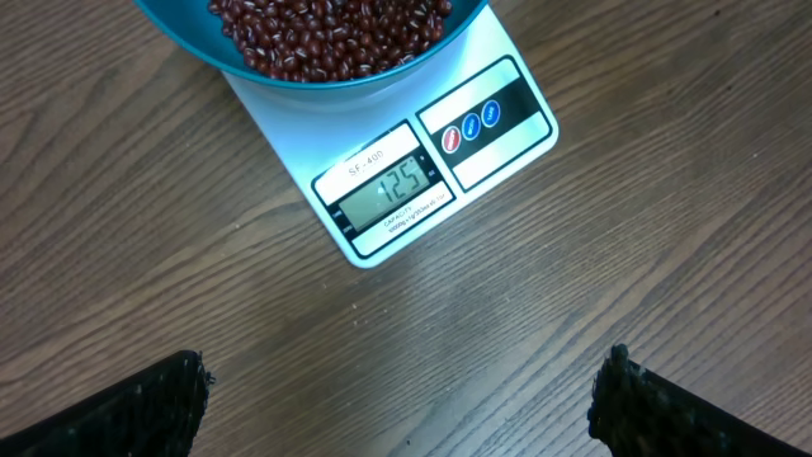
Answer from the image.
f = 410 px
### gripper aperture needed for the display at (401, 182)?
0.8in.

